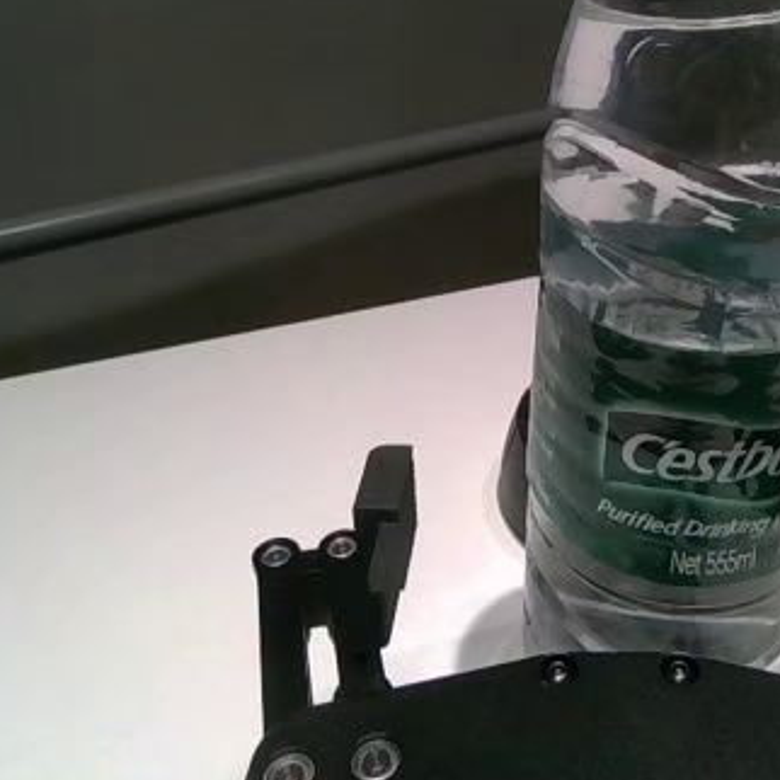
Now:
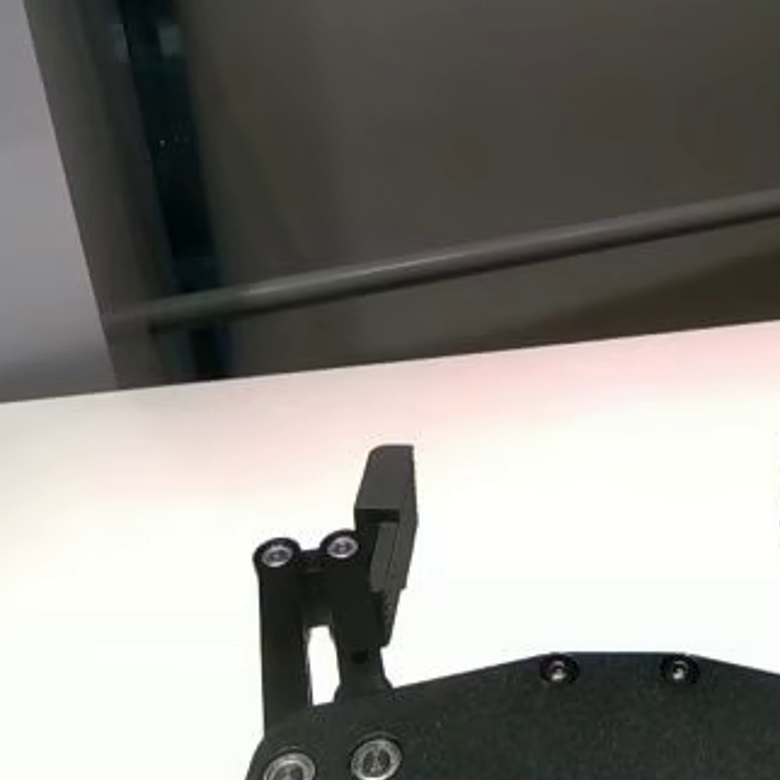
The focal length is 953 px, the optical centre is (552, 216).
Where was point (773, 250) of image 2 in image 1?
[424, 201]
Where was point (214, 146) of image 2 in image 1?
out of view
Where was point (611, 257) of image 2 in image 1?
[238, 219]
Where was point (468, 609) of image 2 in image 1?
out of view
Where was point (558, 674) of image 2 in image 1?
on the gripper
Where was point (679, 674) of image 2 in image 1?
on the gripper
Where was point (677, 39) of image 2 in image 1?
out of view
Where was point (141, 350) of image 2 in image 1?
out of view
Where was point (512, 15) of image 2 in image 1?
out of view
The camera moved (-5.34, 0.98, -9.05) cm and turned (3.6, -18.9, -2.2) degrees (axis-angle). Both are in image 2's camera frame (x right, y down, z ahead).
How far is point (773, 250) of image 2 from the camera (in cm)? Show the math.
In image 1: (424, 201)
Lens distortion: small
With the camera's turn undone = (424, 201) rotated by (-3.6, 18.9, 2.2) degrees = (741, 263)
Disparity in x = 741 - 773 = -32 px
Pixels from centre = 741 - 552 = 189 px
Depth = (focal length * move right - pixels from centre * move ahead) / disparity = (953 * (-5.34) - 189 * (-9.05)) / (-32) = (-5089.02 - (-1710.45)) / (-32) = -3378.57 / (-32) = 105.6 cm
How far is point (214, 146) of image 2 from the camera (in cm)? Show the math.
In image 1: out of view, so can't triangulate
Depth ≈ 84.4 cm
